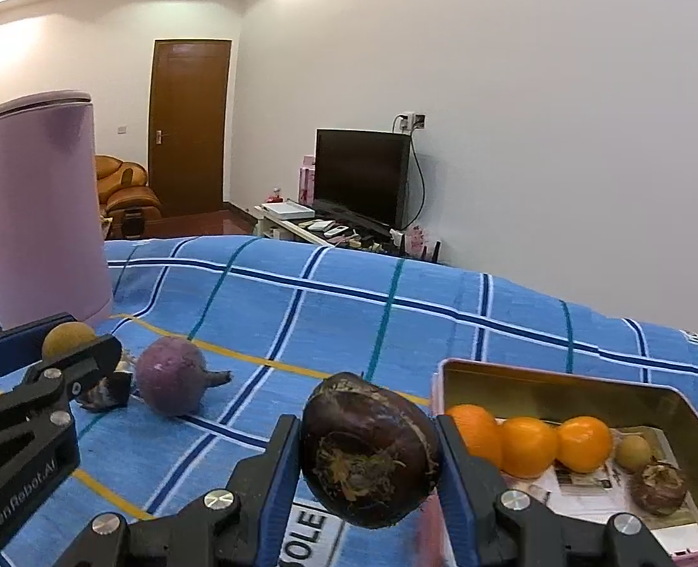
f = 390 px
From the camera's viewpoint, is the small yellow-brown fruit seen at (633, 452) closer in than the cloth seen at (517, 325)? (Y/N) Y.
Report the depth value at the purple round fruit seen at (170, 375). In cm, please. The depth is 20.8 cm.
how far away is the tall lilac jug seen at (42, 219) from the camera in this shot
In cm, please. It's about 25.5 cm away.
